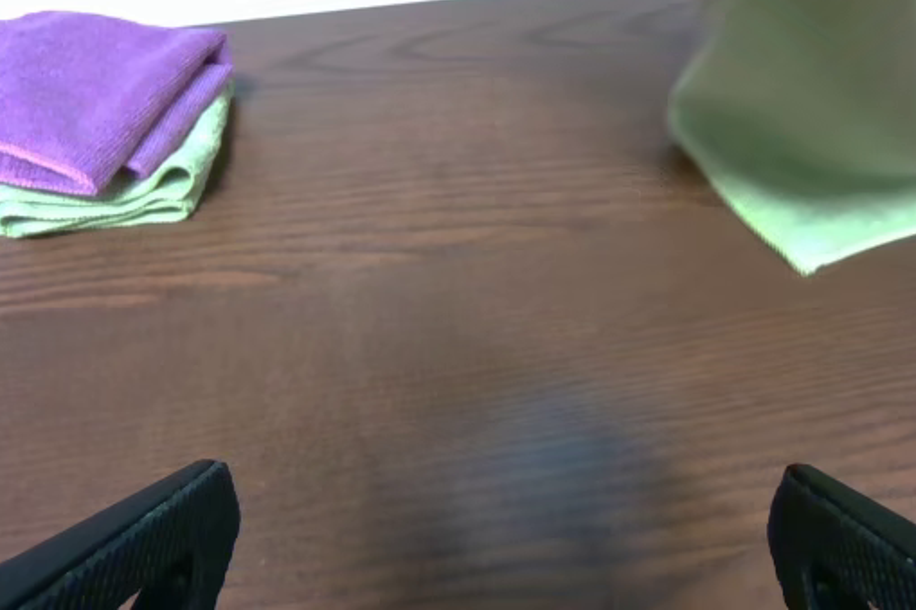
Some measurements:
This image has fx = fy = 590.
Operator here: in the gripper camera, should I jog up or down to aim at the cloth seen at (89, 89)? up
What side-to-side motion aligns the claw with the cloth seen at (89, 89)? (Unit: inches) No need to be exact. left 9
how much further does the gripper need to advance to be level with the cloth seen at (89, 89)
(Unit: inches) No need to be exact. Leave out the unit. 11
